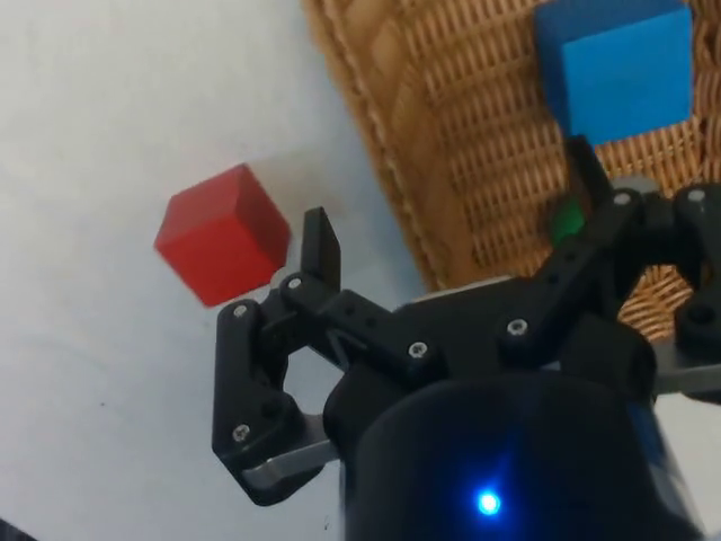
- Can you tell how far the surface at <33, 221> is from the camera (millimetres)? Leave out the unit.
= 394
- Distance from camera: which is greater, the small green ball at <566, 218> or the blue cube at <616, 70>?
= small green ball
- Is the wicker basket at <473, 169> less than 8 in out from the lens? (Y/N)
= N
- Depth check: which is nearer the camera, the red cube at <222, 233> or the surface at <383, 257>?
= red cube at <222, 233>
